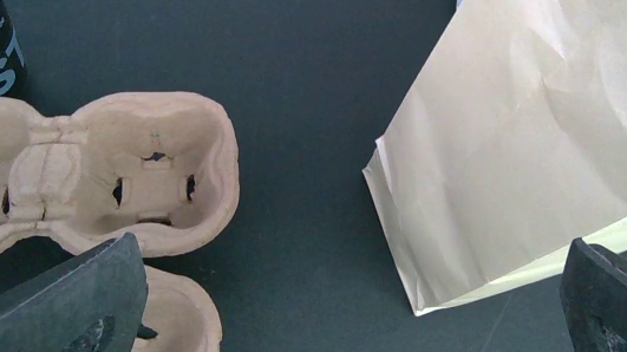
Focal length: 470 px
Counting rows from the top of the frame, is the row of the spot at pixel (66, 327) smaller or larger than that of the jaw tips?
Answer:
larger
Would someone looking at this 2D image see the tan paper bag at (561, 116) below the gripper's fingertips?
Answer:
no
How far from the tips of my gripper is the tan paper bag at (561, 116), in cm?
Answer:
roughly 10.3 cm
